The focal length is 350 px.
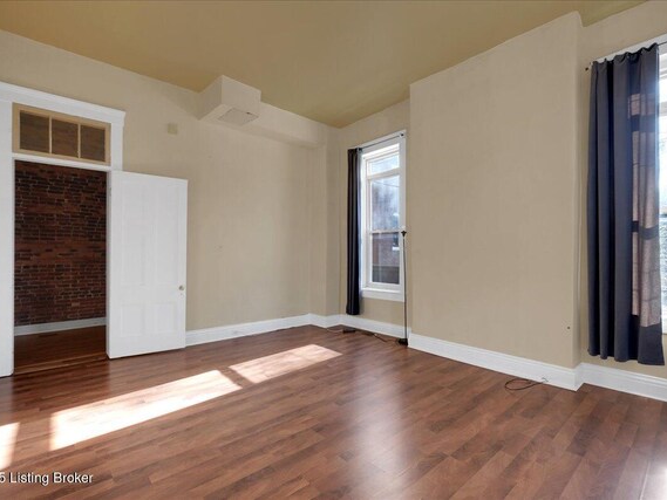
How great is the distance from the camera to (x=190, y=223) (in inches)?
179

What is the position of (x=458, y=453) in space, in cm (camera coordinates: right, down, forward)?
(75, 122, 209)

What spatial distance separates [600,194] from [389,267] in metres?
2.78

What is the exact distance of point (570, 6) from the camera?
297cm

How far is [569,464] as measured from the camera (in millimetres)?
1991

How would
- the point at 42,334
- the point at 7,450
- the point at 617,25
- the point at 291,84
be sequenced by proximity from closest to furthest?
the point at 7,450
the point at 617,25
the point at 291,84
the point at 42,334

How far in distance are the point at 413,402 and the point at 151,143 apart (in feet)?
13.3

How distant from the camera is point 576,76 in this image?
10.1ft

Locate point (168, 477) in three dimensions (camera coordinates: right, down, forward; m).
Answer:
(-0.88, 1.21, 1.88)

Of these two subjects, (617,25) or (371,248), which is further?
(371,248)

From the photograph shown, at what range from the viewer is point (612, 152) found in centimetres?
297

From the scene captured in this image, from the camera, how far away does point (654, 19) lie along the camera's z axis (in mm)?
2877

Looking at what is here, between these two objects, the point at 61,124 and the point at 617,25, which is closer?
the point at 617,25

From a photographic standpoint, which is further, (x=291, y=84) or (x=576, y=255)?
(x=291, y=84)

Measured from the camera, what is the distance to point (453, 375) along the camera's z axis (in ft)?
11.2

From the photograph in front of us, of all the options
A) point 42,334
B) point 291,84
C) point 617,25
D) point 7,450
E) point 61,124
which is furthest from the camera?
point 42,334

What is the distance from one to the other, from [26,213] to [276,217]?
151 inches

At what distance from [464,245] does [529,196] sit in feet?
2.64

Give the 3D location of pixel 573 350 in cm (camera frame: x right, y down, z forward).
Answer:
(210, 88, 305)

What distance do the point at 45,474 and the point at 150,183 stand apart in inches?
118

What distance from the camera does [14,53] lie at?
3.44 metres

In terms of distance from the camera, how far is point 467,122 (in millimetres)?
3813

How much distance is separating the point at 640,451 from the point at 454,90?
355 centimetres
